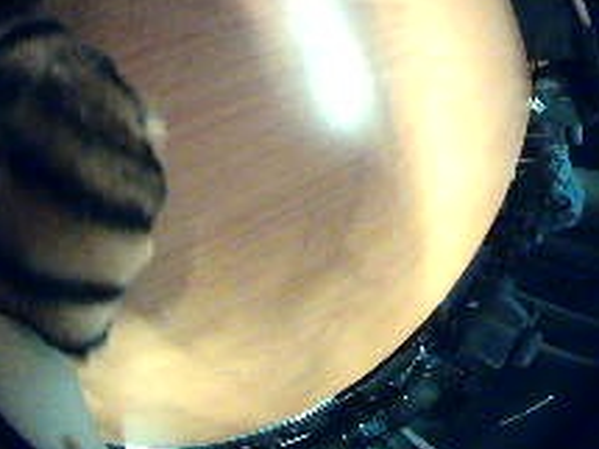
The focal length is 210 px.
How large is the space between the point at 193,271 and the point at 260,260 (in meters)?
0.024

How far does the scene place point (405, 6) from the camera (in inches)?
2.57

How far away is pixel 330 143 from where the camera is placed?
0.241 feet

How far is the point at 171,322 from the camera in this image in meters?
0.072

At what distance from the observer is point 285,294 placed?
9.0 cm

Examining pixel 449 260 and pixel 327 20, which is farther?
pixel 449 260

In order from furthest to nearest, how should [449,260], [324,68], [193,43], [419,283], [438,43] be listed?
[449,260] > [419,283] > [438,43] > [324,68] > [193,43]

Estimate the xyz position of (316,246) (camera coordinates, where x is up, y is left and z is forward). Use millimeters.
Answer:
(-9, -7, 88)

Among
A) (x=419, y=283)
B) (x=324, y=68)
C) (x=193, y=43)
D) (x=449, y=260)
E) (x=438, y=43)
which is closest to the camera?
(x=193, y=43)

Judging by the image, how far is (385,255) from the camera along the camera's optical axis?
4.53 inches

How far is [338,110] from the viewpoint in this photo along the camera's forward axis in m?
0.070

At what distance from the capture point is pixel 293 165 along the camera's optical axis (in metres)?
0.070

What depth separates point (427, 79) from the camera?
0.291 feet

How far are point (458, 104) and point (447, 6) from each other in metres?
0.084

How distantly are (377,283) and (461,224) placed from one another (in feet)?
0.374

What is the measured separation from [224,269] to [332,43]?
3.67 inches

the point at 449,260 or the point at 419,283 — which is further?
the point at 449,260

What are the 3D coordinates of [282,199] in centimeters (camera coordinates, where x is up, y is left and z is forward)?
(0.9, 0.6, 7.3)

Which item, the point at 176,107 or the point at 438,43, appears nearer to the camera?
the point at 176,107

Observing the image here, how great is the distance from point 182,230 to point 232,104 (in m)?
0.042

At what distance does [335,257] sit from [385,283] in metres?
0.052

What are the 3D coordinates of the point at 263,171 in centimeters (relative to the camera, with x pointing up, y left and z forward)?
(1.7, 1.2, 6.6)

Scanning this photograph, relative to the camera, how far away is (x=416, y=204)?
0.377 feet
